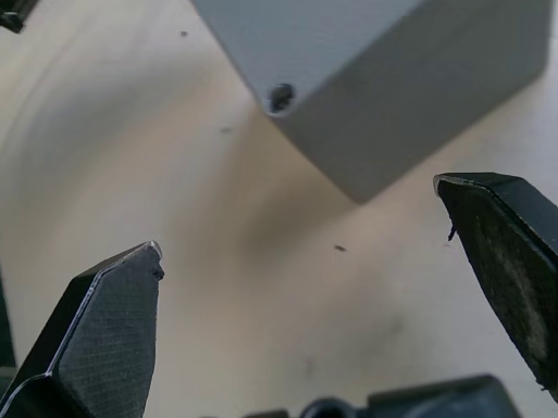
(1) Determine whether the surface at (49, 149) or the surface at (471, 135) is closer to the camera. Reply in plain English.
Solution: For the surface at (49, 149) versus the surface at (471, 135), closer to the camera is the surface at (471, 135).
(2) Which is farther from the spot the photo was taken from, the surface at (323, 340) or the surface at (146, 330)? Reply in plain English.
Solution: Out of the surface at (323, 340) and the surface at (146, 330), the one further from the camera is the surface at (323, 340).
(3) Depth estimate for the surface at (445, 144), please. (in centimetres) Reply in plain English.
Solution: Along the camera's viewing axis, the surface at (445, 144) is 14.5 centimeters out.
